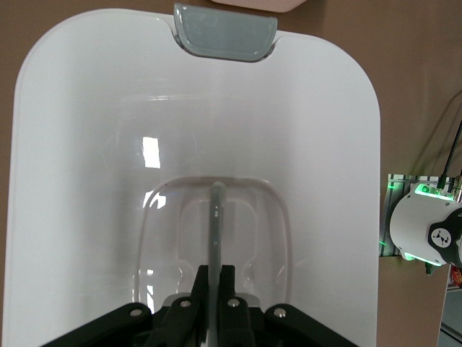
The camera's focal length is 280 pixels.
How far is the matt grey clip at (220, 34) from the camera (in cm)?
17.3
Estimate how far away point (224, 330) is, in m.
0.093
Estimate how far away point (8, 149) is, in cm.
37.2
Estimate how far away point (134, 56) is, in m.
0.168
